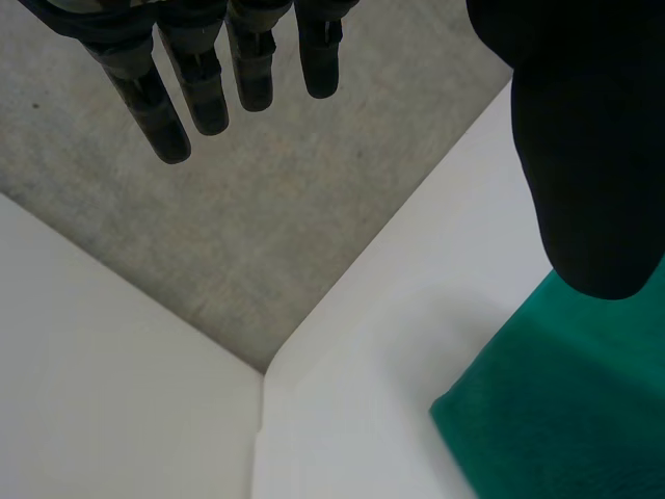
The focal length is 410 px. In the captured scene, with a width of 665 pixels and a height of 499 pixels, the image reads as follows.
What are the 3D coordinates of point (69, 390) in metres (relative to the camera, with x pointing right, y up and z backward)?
(-0.235, -0.122, -0.359)

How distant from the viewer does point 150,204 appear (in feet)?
1.898

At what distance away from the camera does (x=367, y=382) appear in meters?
0.357

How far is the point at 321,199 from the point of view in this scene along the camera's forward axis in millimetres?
610

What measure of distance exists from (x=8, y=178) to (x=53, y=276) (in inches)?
7.02

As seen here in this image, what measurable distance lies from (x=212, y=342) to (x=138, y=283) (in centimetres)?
13.9

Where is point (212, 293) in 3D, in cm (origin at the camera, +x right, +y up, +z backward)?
(-18.4, -6.2, -61.9)

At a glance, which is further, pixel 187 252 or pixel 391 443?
pixel 187 252

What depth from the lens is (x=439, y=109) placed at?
0.604 metres

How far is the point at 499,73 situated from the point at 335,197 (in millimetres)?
307

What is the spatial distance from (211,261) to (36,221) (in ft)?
0.773

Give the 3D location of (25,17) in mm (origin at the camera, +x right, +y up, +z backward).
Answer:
(-386, 296, -509)

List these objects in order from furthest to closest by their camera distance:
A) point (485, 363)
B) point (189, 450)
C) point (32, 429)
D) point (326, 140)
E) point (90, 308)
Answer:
point (326, 140)
point (90, 308)
point (189, 450)
point (32, 429)
point (485, 363)

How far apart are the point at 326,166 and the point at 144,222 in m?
0.274

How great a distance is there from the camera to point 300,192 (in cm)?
60.3

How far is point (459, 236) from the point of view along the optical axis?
1.304 feet

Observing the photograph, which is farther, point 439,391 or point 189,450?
point 189,450

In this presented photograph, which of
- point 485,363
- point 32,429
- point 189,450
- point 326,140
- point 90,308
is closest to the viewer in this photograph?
point 485,363

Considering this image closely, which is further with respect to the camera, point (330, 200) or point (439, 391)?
point (330, 200)

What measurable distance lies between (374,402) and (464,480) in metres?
0.119

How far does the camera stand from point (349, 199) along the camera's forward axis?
2.019ft

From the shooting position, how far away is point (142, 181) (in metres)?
0.571

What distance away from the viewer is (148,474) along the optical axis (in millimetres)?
338
